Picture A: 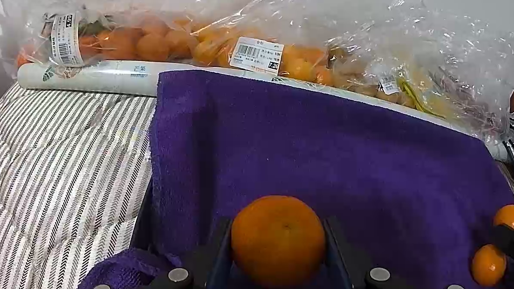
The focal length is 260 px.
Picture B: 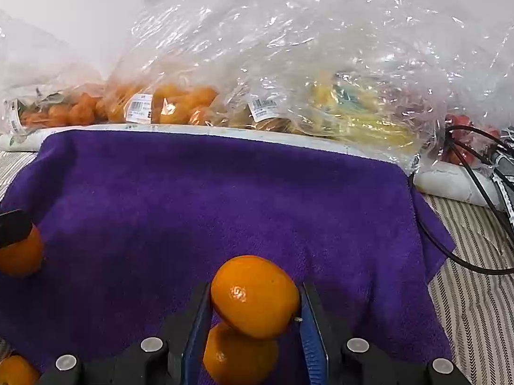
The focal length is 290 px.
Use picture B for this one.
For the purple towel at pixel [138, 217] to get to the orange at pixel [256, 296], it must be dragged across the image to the right.
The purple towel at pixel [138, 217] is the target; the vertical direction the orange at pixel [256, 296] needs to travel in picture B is up.
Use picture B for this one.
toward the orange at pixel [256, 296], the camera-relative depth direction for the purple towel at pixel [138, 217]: closer
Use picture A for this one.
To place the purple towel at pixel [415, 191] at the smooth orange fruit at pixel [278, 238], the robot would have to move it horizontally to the left in the image.
